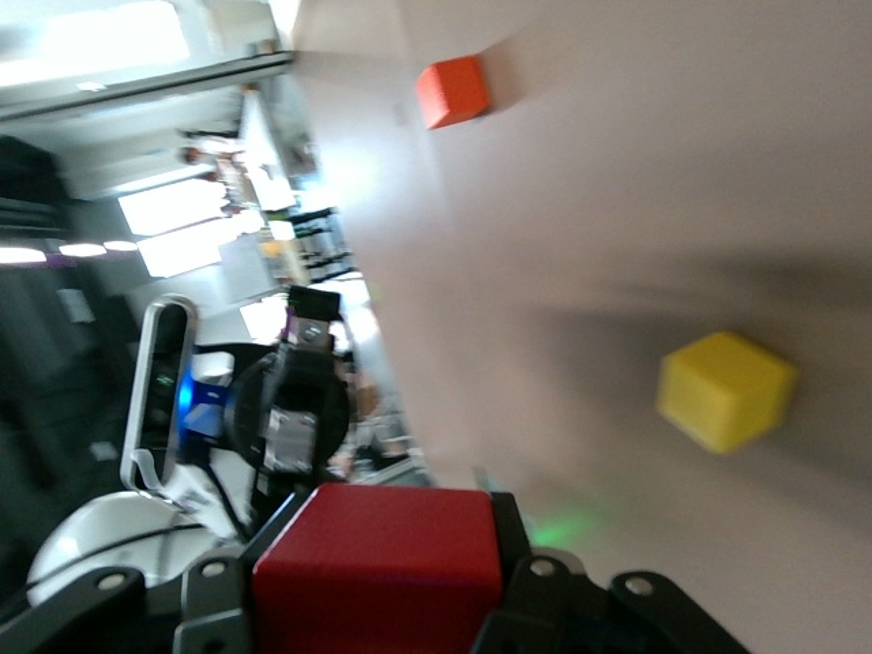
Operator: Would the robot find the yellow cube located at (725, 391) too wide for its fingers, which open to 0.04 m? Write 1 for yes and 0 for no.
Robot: 1
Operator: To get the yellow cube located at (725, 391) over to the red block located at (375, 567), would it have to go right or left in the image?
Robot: left
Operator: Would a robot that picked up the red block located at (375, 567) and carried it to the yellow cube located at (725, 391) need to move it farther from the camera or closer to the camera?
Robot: farther
